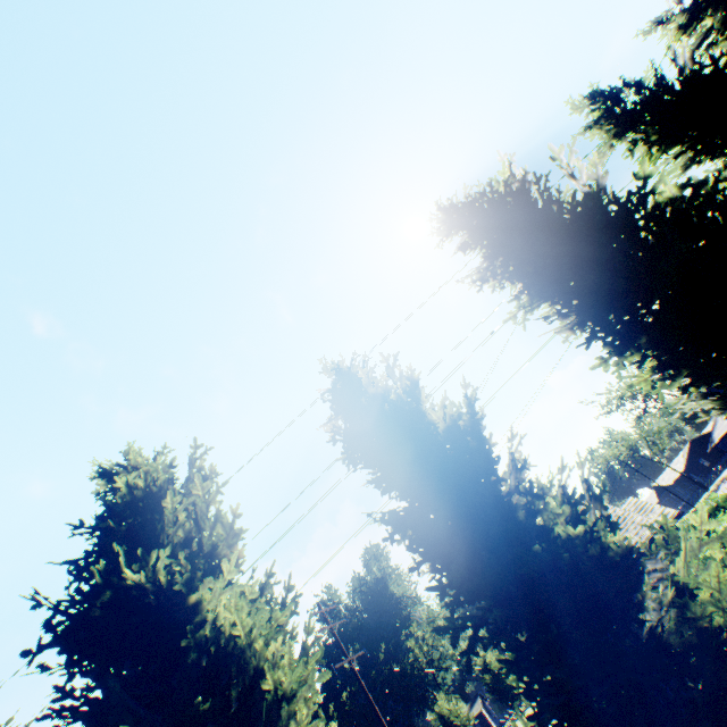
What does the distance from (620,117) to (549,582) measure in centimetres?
1206

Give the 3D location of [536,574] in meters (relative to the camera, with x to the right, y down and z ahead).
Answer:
(1.96, 2.39, 4.12)

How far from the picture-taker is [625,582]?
4.57m

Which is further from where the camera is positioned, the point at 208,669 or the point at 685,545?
the point at 208,669

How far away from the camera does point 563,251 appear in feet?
23.6

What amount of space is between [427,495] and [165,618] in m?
4.97

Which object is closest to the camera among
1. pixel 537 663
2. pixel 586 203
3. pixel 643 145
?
pixel 537 663

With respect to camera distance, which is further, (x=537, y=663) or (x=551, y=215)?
(x=551, y=215)

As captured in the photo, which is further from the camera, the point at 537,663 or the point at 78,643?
the point at 78,643

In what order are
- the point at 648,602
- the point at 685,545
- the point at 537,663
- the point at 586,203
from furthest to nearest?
the point at 586,203 > the point at 648,602 > the point at 685,545 > the point at 537,663

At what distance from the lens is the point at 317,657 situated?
6059 mm

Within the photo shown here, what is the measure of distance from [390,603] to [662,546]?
78440mm

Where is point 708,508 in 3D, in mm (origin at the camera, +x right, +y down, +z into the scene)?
(28512, 11978, 30062)

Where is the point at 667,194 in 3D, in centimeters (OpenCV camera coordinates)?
(566, -314, 677)

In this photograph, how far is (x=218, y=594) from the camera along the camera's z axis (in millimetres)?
6156

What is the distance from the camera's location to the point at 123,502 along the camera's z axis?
7.27 m

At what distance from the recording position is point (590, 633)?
14.5 ft

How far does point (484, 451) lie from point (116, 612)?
21.0 ft

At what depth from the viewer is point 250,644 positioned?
18.0 feet

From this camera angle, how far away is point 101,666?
5715 mm

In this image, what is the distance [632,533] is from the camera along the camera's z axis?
21344 mm

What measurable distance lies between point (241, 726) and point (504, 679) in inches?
1842

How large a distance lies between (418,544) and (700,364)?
559 cm
